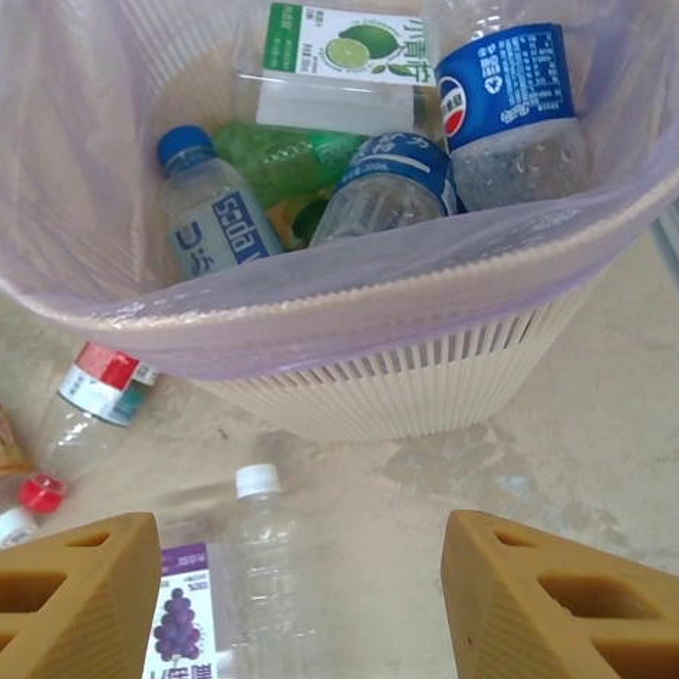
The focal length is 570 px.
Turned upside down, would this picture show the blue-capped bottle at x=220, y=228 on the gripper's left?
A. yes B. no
B.
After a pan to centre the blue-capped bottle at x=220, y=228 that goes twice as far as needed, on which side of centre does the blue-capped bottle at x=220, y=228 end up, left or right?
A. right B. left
A.
